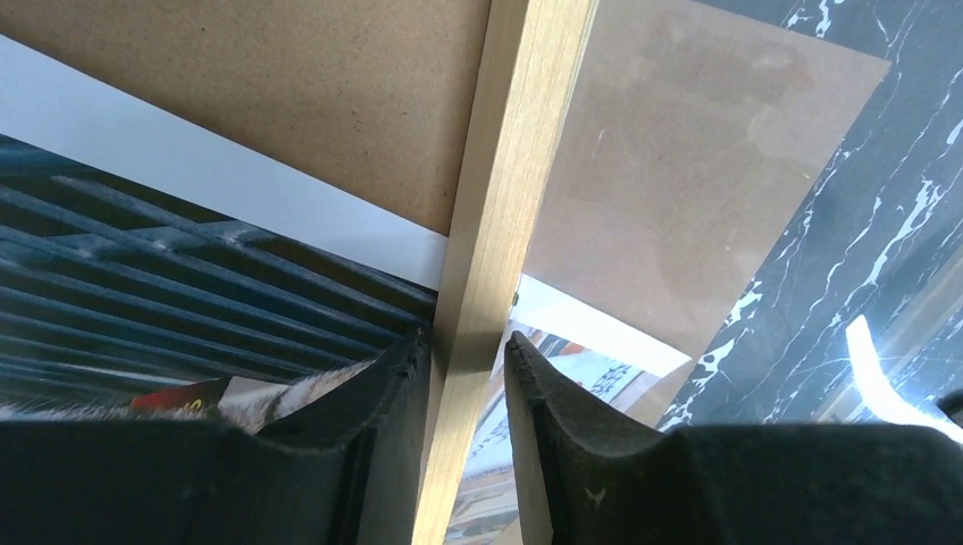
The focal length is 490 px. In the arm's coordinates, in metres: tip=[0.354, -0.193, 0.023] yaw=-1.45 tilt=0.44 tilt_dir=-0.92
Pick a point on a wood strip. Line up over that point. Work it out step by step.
Wood strip: at (536, 34)
Where the gripper would land: (464, 335)
Error right in the image ≈ 0.014 m
Error up in the image ≈ 0.084 m
Image right, in the arm's axes = (cos(yaw), sin(yaw)) = (cos(-1.45), sin(-1.45)) = (0.121, -0.993)
Image up, in the arm's axes = (-sin(yaw), cos(yaw)) = (0.993, 0.121)
Move = error right · image right + error up · image up = 0.014 · (0.121, -0.993) + 0.084 · (0.993, 0.121) = (0.085, -0.004) m
Goal = tip + move = (0.354, -0.193) + (0.085, -0.004) = (0.439, -0.197) m
Distance to move = √(0.085² + (-0.004)²) = 0.085 m
Lined up before the move (within 0.02 m)? 0.085 ≥ 0.02, so no
